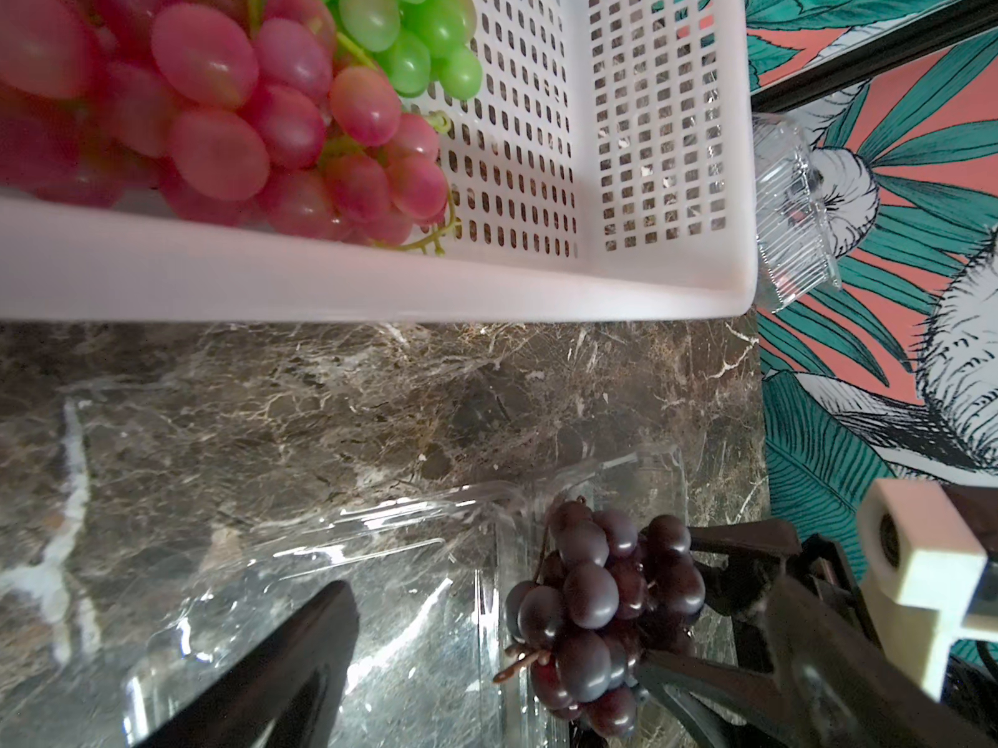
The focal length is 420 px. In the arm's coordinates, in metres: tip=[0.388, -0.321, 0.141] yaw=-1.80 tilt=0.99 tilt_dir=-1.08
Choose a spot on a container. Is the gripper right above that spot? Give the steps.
Container: pixel (432, 556)
Going straight down, the gripper lands at: (340, 518)
Gap right in the image ≈ 0.045 m
Gap up in the image ≈ -0.024 m
Image right, in the arm's axes = (cos(yaw), sin(yaw)) = (cos(-1.80), sin(-1.80)) = (-0.227, -0.974)
Image up, in the arm's axes = (-sin(yaw), cos(yaw)) = (0.974, -0.227)
Move = gap right × image right + gap up × image up = 0.045 × (-0.227, -0.974) + (-0.024) × (0.974, -0.227) = (-0.034, -0.038) m
Goal = tip + move = (0.388, -0.321) + (-0.034, -0.038) = (0.354, -0.359) m
Length of the move = √((-0.034)² + (-0.038)²) = 0.051 m
Lined up (within 0.02 m)? 0.051 ≥ 0.02, so no
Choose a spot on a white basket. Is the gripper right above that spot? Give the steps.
White basket: pixel (598, 164)
Going straight down, the gripper lands at: (340, 518)
Gap right in the image ≈ 0.148 m
Gap up in the image ≈ 0.200 m
Image right, in the arm's axes = (cos(yaw), sin(yaw)) = (cos(-1.80), sin(-1.80)) = (-0.227, -0.974)
Image up, in the arm's axes = (-sin(yaw), cos(yaw)) = (0.974, -0.227)
Move = gap right × image right + gap up × image up = 0.148 × (-0.227, -0.974) + 0.200 × (0.974, -0.227) = (0.161, -0.190) m
Goal = tip + move = (0.388, -0.321) + (0.161, -0.190) = (0.549, -0.511) m
Length of the move = √(0.161² + (-0.190)²) = 0.249 m
Lined up (within 0.02 m)? 0.249 ≥ 0.02, so no
